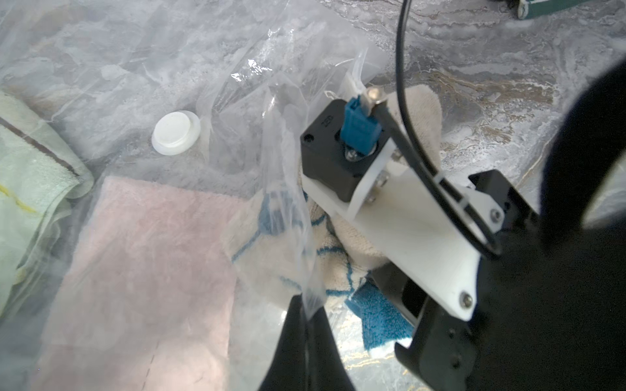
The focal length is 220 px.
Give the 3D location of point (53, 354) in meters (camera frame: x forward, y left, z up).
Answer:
(0.225, 0.262, -0.162)

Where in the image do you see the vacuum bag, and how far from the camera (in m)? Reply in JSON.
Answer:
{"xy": [135, 67], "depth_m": 0.271}

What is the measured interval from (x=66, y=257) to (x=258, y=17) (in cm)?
34.0

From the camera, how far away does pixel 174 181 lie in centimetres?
24.7

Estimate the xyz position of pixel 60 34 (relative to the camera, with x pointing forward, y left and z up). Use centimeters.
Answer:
(28.3, 32.4, 18.5)

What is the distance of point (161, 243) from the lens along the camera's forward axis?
23.7 centimetres

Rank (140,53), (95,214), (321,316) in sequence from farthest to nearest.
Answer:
1. (140,53)
2. (95,214)
3. (321,316)

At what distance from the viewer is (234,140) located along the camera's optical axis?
25.1 centimetres

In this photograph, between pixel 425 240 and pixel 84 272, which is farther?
pixel 84 272

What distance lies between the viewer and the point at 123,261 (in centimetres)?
23.6

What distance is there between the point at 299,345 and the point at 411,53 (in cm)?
29.8

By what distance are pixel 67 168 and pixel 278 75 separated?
266 mm

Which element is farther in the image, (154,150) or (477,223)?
(154,150)

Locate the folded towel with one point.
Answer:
(342,267)

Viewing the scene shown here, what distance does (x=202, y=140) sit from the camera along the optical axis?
0.828 ft

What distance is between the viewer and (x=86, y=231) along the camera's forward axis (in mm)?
243

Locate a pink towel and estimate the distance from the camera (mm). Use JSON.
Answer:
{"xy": [145, 270], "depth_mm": 233}

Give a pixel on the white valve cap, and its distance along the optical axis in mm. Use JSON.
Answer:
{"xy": [175, 133], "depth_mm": 254}

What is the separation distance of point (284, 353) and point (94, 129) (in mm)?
335

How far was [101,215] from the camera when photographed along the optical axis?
0.803 ft

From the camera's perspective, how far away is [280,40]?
268mm
